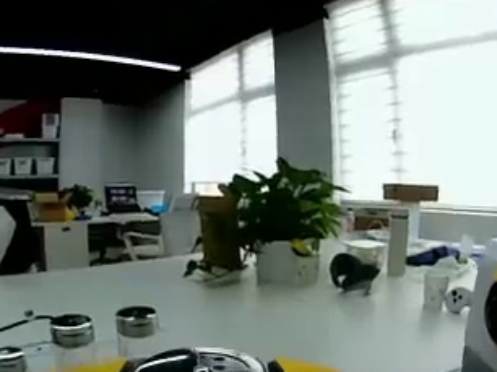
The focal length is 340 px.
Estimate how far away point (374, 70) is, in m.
2.25
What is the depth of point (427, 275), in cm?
69.0
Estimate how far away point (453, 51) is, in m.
1.67
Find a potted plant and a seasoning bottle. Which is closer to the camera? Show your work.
Potted plant: at (288, 211), depth ≈ 94.5 cm
Seasoning bottle: at (7, 361), depth ≈ 31.7 cm
Comparison: 31.7 < 94.5
Closer to the camera: seasoning bottle
